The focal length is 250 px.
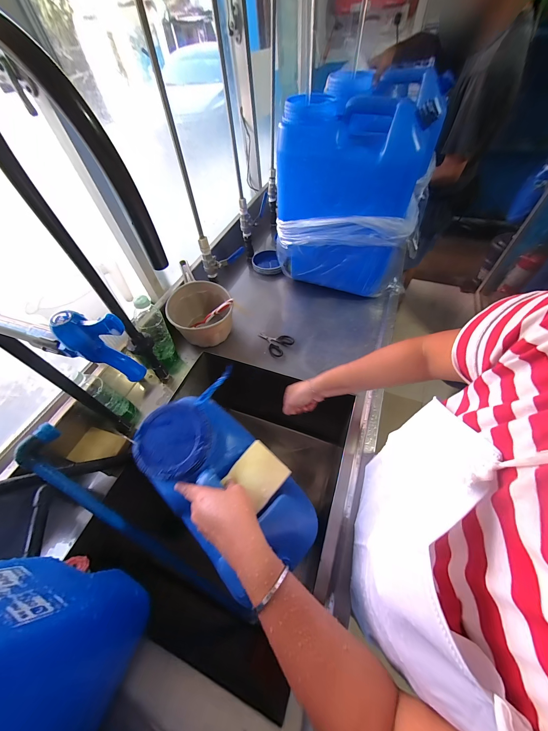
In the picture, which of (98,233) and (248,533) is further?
(98,233)

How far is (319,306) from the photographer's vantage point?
786 millimetres

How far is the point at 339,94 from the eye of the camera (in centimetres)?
64.8

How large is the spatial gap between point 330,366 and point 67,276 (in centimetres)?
59.2

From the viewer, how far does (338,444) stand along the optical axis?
878 mm

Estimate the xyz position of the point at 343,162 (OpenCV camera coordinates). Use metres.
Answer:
(0.149, -0.438, 0.544)

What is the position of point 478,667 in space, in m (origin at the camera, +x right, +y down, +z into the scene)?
(0.121, 0.178, 0.149)

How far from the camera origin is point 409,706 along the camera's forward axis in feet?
0.727

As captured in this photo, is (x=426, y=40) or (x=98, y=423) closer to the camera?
(x=98, y=423)

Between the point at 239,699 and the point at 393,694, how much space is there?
0.258m

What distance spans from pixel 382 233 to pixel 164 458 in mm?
668

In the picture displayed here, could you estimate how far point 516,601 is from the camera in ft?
0.491

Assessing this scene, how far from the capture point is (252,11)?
1.243 meters

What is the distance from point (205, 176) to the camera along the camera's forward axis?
866 mm

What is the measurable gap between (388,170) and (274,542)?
2.348 feet

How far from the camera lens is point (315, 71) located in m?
1.321

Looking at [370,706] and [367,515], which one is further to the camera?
[367,515]

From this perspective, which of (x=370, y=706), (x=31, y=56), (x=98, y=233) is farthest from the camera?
(x=98, y=233)

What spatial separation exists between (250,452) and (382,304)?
64.2cm

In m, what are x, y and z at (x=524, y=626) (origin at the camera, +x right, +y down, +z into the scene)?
(0.143, 0.149, 0.144)

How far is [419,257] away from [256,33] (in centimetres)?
139.8

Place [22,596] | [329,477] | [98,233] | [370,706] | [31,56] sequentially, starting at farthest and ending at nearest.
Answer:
1. [329,477]
2. [98,233]
3. [22,596]
4. [370,706]
5. [31,56]

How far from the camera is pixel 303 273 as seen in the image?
2.605 feet
